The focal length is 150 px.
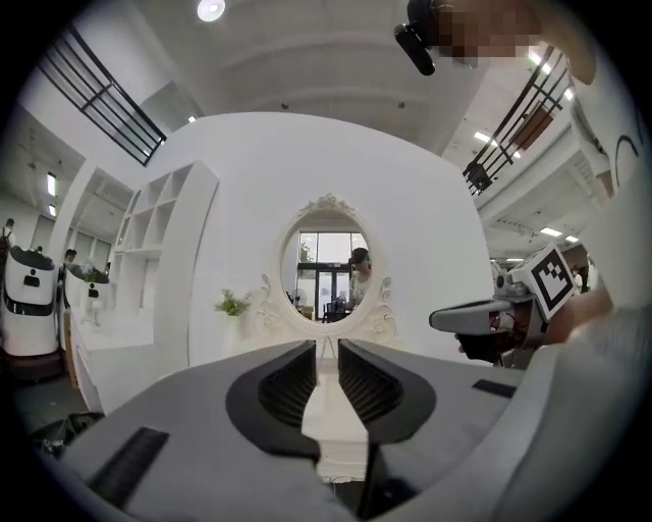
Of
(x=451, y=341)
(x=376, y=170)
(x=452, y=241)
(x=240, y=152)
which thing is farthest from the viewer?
(x=240, y=152)

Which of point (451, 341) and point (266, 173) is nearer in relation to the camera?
point (451, 341)

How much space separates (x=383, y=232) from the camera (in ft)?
2.513

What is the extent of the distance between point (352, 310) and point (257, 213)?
0.771 meters

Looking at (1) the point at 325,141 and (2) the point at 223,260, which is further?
(1) the point at 325,141

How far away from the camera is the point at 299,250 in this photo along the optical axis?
817mm

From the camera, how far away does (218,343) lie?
0.699 metres

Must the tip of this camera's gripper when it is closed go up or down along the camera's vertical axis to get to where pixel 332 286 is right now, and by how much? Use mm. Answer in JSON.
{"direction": "down", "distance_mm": 78}

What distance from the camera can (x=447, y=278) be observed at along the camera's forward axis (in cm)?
68.7

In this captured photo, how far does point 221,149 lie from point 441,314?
6.141ft

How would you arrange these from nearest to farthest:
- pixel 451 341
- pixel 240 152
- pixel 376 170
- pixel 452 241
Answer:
pixel 451 341 < pixel 452 241 < pixel 376 170 < pixel 240 152

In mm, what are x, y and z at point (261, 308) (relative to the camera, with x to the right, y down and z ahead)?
(-320, 234, 704)

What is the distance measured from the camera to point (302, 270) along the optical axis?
2.595ft

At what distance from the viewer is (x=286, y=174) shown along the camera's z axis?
3.009ft

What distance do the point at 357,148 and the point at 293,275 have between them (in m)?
0.990

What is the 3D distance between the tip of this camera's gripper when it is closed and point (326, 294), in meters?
0.652

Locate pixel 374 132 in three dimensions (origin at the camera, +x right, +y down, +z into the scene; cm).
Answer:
(39.7, -106.9, 101.9)

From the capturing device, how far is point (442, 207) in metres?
0.797

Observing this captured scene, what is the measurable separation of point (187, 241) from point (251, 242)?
1.475 ft

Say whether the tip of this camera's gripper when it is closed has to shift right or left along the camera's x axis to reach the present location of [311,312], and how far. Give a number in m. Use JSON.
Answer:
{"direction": "left", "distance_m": 0.082}

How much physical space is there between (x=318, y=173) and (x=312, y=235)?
0.417 meters

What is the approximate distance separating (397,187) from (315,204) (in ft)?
1.719

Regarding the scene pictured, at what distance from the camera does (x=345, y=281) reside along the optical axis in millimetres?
760

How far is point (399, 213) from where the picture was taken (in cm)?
79.2

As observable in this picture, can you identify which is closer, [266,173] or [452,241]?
[452,241]

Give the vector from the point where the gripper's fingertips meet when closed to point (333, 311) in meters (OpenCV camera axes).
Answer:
(0.027, 0.193, 0.614)

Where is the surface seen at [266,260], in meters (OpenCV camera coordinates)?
(-0.315, -0.002, 0.774)
